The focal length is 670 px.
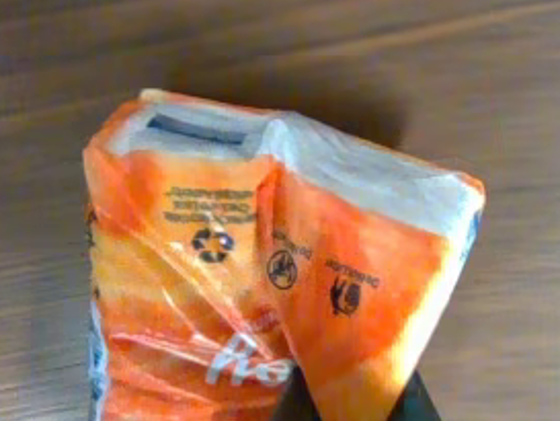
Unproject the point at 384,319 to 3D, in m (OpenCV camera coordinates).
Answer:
(0.012, 0.012, 0.074)

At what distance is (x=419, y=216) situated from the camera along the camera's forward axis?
2.95 inches

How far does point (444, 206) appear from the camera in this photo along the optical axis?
3.00 inches

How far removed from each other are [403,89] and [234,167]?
0.030m

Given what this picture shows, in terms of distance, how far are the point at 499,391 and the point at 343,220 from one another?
0.055 m

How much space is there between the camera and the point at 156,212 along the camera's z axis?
0.273ft

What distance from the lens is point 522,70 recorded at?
9.0 centimetres

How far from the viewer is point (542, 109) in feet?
0.300

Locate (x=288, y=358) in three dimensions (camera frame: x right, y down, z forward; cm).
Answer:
(0.1, 1.8, 8.6)

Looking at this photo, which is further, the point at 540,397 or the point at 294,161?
the point at 540,397

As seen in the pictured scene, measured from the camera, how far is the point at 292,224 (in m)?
0.078

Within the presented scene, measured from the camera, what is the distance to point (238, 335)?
0.086m

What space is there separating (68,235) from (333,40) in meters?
0.055

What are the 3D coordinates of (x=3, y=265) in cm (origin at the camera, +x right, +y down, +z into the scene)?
(-4.6, 0.9, 12.0)

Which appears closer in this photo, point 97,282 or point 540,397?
point 97,282

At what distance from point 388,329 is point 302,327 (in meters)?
0.010

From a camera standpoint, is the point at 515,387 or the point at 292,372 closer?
the point at 292,372

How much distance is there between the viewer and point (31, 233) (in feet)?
0.382

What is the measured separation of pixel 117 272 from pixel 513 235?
0.189ft

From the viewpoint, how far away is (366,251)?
0.244ft
